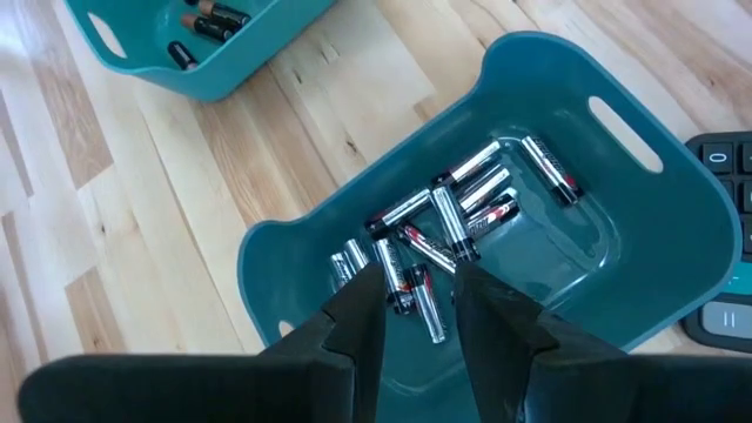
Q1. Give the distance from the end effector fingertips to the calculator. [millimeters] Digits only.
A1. 187

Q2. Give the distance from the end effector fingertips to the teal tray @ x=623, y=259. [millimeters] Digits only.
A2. 167

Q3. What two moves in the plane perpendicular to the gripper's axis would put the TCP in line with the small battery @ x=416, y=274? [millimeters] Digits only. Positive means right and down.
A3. (10, 62)

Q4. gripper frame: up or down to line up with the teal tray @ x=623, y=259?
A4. down

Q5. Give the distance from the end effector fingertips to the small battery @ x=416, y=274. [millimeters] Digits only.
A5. 133

